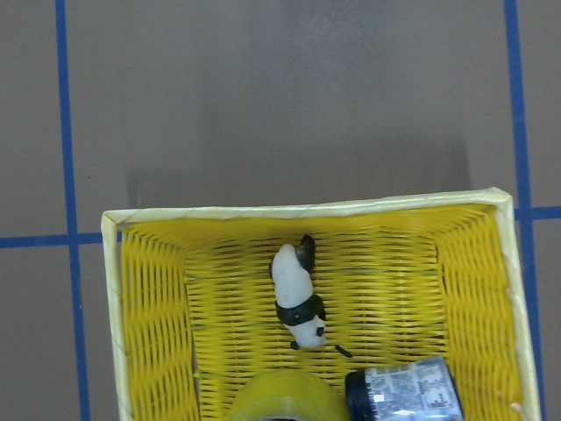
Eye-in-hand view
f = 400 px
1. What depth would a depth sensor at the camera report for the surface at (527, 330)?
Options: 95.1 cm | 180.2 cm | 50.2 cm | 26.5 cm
26.5 cm
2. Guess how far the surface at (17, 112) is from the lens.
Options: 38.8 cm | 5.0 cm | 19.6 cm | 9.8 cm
38.8 cm
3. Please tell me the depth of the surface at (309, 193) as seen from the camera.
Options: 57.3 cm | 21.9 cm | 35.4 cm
35.4 cm
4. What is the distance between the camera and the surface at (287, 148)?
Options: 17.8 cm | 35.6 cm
35.6 cm
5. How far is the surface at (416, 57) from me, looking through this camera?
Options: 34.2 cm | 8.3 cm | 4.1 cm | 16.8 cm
34.2 cm
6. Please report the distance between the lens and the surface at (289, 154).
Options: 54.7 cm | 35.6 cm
35.6 cm
